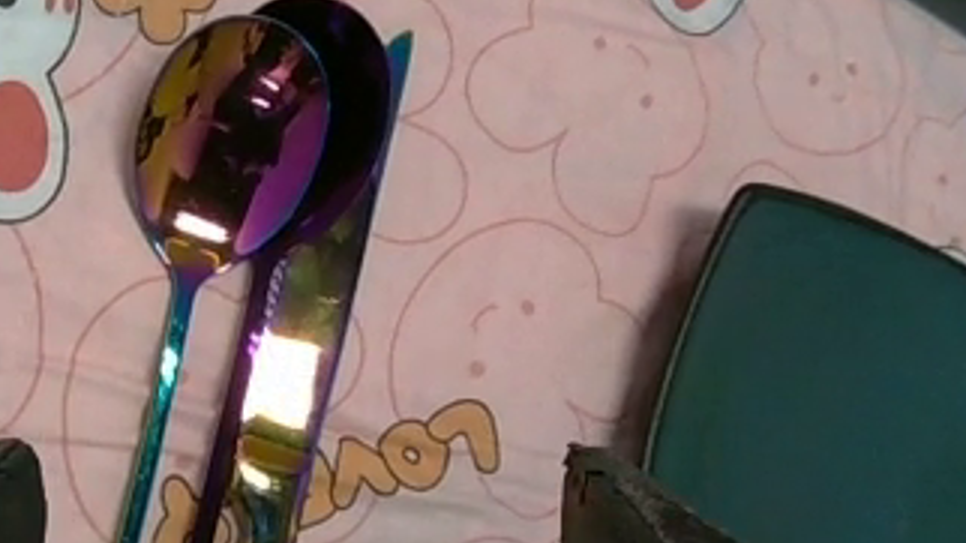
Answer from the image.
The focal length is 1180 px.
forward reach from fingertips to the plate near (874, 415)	11 cm
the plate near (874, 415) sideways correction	15 cm to the right
